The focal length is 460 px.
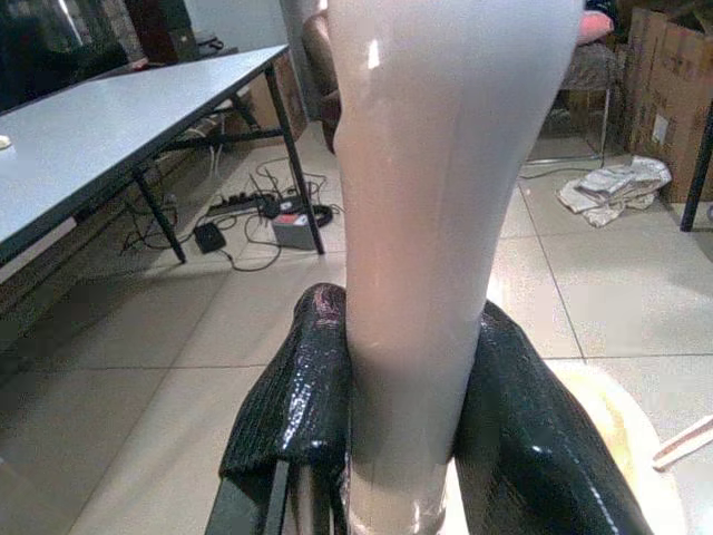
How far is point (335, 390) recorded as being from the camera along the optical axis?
60 millimetres

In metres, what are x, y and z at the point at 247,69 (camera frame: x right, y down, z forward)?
(-0.246, -0.433, 0.988)

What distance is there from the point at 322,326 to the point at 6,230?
0.546 m

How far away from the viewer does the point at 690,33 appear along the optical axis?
1172mm

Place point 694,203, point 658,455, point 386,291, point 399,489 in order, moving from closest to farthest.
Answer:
point 386,291 < point 399,489 < point 658,455 < point 694,203

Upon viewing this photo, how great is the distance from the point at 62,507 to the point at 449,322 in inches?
44.65

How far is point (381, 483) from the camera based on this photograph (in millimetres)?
83

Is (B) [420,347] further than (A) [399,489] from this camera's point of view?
No

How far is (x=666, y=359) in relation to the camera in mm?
901

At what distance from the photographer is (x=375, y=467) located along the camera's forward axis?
0.080m

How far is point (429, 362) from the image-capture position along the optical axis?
0.215ft

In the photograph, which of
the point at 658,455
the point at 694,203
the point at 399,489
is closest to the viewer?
the point at 399,489

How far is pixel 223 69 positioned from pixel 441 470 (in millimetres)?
1122

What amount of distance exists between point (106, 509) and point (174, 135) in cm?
72.5

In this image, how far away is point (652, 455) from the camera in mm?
411

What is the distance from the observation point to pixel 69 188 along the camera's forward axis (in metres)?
0.549

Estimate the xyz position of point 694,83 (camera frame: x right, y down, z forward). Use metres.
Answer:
(0.856, -0.473, 1.159)

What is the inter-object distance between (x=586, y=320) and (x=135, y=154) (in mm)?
951

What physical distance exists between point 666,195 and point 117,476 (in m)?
1.564

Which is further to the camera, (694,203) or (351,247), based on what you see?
(694,203)

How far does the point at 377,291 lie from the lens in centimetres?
6.1

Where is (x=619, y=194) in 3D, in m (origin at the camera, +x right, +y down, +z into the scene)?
(0.753, -0.213, 1.312)
